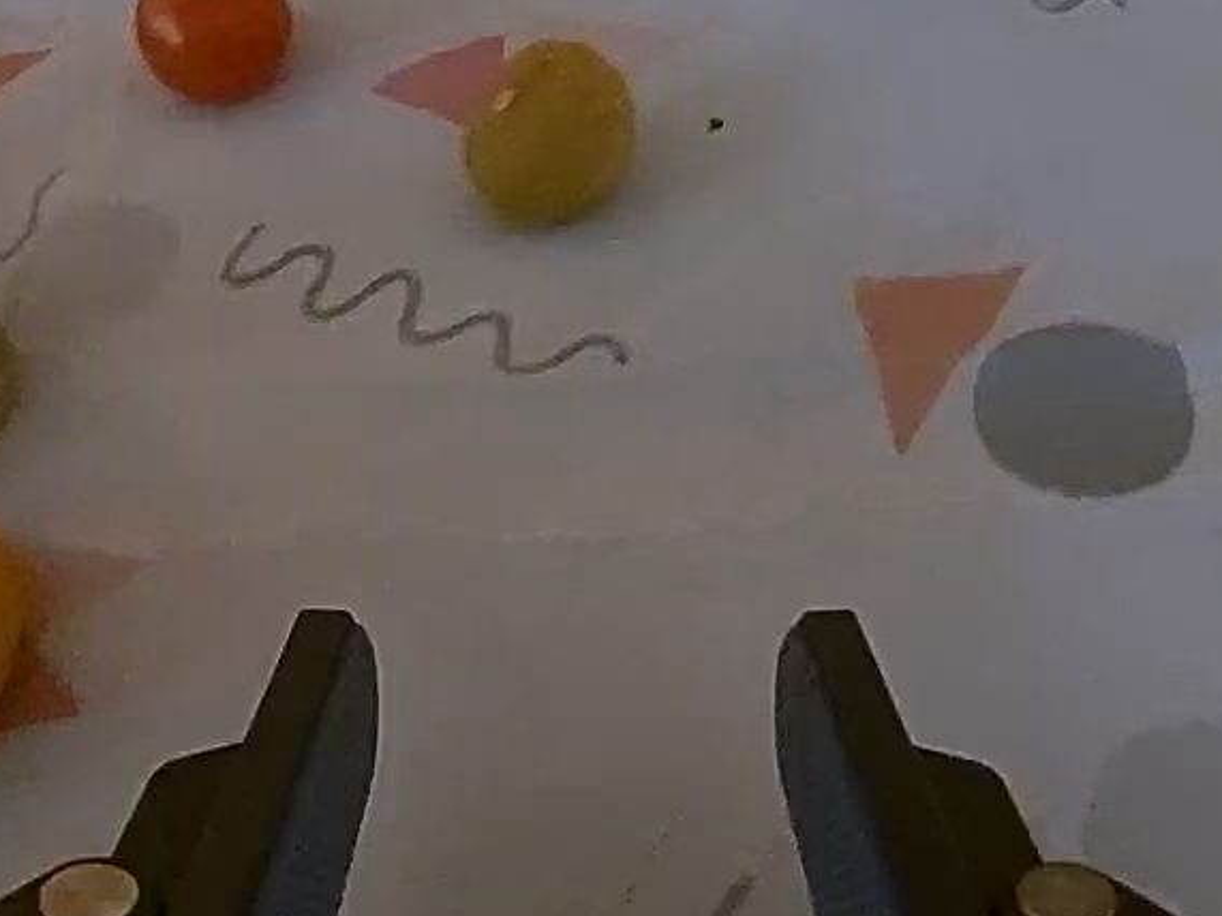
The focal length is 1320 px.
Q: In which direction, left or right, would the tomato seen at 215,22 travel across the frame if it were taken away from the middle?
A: left
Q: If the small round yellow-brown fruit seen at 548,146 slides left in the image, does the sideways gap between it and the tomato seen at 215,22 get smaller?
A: yes
